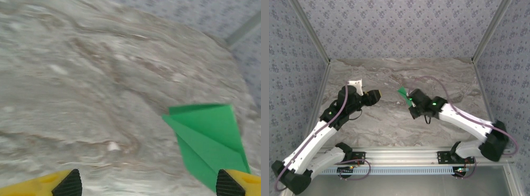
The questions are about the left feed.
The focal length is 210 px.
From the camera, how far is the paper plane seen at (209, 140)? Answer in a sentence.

In this image, the depth of the paper plane seen at (209, 140) is roughly 23.6 centimeters.

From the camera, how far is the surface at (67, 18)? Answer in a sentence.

In this image, the depth of the surface at (67, 18) is roughly 48.1 centimeters.

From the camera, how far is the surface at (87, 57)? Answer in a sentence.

In this image, the depth of the surface at (87, 57) is roughly 45.4 centimeters.

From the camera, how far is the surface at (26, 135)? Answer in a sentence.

In this image, the depth of the surface at (26, 135) is roughly 32.6 centimeters.

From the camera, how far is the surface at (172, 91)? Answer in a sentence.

In this image, the depth of the surface at (172, 91) is roughly 53.4 centimeters.

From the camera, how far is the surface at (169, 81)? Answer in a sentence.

In this image, the depth of the surface at (169, 81) is roughly 54.5 centimeters.

